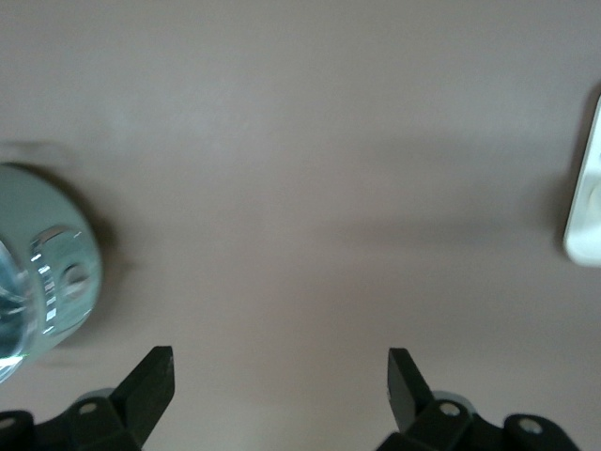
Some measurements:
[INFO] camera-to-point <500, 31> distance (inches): 16
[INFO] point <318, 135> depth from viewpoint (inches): 17
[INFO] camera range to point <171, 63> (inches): 17
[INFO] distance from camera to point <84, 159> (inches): 18
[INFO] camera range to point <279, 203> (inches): 18
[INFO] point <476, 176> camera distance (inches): 17
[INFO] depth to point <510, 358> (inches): 20
